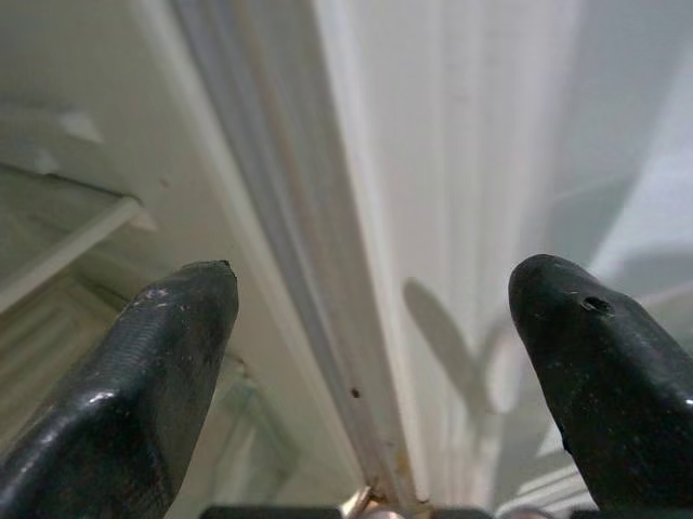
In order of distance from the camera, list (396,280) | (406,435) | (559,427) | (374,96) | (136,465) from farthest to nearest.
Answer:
(406,435)
(396,280)
(374,96)
(559,427)
(136,465)

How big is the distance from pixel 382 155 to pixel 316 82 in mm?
36

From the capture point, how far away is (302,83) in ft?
0.505

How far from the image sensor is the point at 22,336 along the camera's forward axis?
1.442 feet

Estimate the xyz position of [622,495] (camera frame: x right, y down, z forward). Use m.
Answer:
(0.041, 0.036, 0.066)

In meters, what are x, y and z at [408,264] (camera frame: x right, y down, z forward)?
(0.028, 0.003, 0.212)

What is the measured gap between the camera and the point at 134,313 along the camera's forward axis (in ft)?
0.230

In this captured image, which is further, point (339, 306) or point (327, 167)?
point (339, 306)

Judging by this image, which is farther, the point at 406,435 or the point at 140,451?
the point at 406,435

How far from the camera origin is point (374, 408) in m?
0.325

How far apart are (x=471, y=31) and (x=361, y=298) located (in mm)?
141

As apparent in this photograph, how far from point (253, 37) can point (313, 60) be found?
2.1 cm

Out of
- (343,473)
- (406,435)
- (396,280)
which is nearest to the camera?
(396,280)

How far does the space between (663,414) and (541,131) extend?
0.125m

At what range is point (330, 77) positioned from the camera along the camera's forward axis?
14.9 cm

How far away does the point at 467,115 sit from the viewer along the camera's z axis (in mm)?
148

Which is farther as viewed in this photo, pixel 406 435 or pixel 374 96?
pixel 406 435

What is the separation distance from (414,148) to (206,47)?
0.082m

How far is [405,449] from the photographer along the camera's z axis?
0.377 meters

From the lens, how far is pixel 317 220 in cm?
20.1

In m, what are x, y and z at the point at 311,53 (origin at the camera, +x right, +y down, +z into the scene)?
(-0.013, -0.068, 0.145)

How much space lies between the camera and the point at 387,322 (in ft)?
0.807

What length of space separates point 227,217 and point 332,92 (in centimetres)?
10.1
